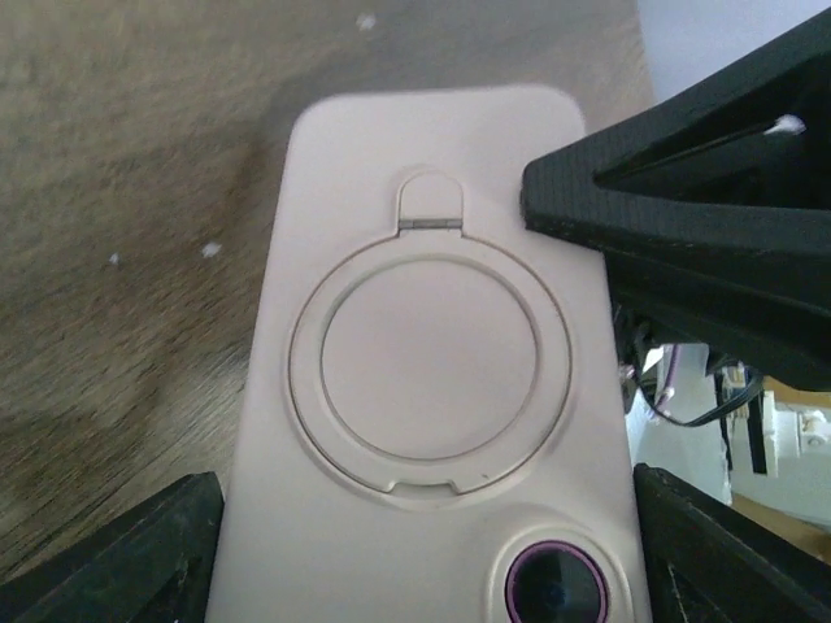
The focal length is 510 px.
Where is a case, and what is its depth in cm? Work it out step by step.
Location: (429, 352)
Edge pixels: (251, 356), (615, 353)
Apparent span = sqrt((615 - 251)^2 + (356 - 353)^2) = 364 px
Physical span ≈ 7.1 cm
Distance from the camera = focal length * physical span / apparent span = 510 * 7.1 / 364 = 9.9 cm
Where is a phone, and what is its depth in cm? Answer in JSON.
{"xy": [560, 589], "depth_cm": 8.1}
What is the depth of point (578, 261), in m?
0.107
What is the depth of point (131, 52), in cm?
11.4
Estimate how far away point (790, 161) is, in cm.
11.2
